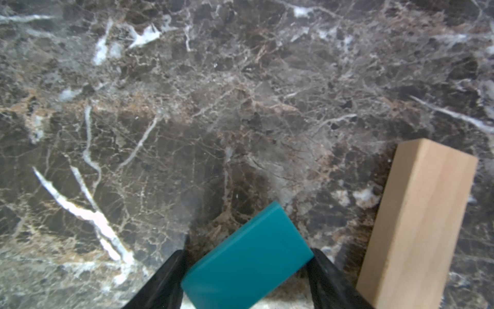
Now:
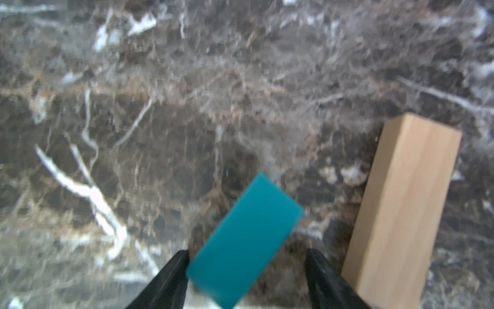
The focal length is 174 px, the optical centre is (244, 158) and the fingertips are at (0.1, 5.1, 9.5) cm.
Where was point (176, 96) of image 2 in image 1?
[183, 114]
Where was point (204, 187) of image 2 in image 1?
[213, 211]
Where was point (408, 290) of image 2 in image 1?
out of view
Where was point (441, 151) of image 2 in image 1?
[458, 178]
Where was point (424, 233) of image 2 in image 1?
[439, 262]
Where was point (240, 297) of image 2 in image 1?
out of view
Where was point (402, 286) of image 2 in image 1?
out of view
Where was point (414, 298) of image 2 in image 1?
out of view
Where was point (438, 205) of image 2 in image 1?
[454, 233]
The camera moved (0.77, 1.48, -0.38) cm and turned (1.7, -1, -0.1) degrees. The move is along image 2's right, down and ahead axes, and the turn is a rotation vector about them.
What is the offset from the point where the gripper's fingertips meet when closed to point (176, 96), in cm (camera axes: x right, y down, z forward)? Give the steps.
Match in image 1: (183, 114)
Lens distortion: small, but non-square pixels can throw off triangulation
Depth ≈ 10.9 cm
Right of the camera ≈ -4.3 cm
Down from the camera ≈ -3.6 cm
Offset = (right, down, depth) − fingertips = (-4.3, -3.6, 10.9) − (0.1, 5.1, 9.5) = (-4.4, -8.7, 1.4) cm
Between the fingers? no
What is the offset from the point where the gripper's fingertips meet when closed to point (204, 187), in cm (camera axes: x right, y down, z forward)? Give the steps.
Match in image 1: (213, 211)
Lens distortion: small
Corrected for the turn = (213, 211) rotated by (-1.7, 1, 0.1) degrees = (216, 216)
Shift in y = 216 − 187 = 29 px
Pixels from centre = 216 − 158 = 58 px
Depth = (focal length × move down − pixels from centre × move ahead) ÷ shift = (174 × 1.48 − 58 × (-0.38)) ÷ 29 = (257.52 − (-22.04)) ÷ 29 = 279.56 ÷ 29 = 9.6 cm
Right of the camera = (x − centre x) × depth ÷ focal length = (204 − 244) × 9.6 ÷ 174 = -2.2 cm
Down from the camera = (y − centre y) × depth ÷ focal length = (187 − 158) × 9.6 ÷ 174 = 1.6 cm
Offset = (right, down, depth) − fingertips = (-2.2, 1.6, 9.6) − (0.1, 5.1, 9.5) = (-2.3, -3.5, 0.1) cm
Between the fingers? no
